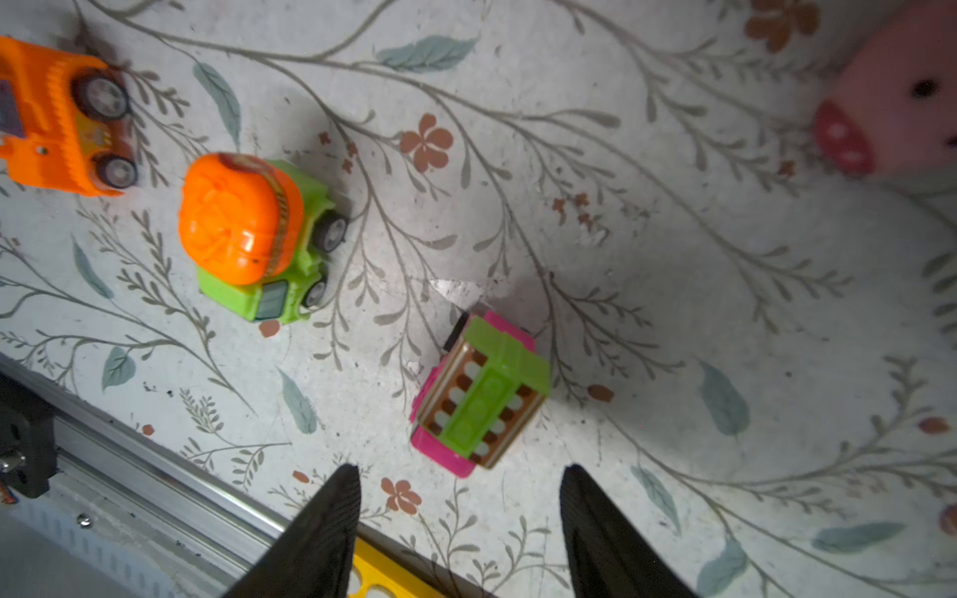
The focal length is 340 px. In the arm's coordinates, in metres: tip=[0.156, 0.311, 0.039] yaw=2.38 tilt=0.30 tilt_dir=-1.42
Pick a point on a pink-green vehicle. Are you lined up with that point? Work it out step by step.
Pink-green vehicle: pixel (481, 394)
Going straight down, the gripper lands at: (460, 474)
Offset right in the picture ≈ 0.007 m
Offset up in the picture ≈ 0.029 m
Picture right, in the arm's axes = (cos(yaw), sin(yaw)) = (cos(2.38), sin(2.38)) = (-0.724, 0.690)
Picture up, in the arm's axes = (-sin(yaw), cos(yaw)) = (-0.690, -0.724)
Move = offset right × picture right + offset up × picture up = 0.007 × (-0.724, 0.690) + 0.029 × (-0.690, -0.724) = (-0.025, -0.016) m
Target = tip + move = (0.156, 0.311) + (-0.025, -0.016) = (0.131, 0.295) m
Length of the move = √((-0.025)² + (-0.016)²) = 0.030 m
Lined up (within 0.02 m)? 0.030 ≥ 0.02, so no
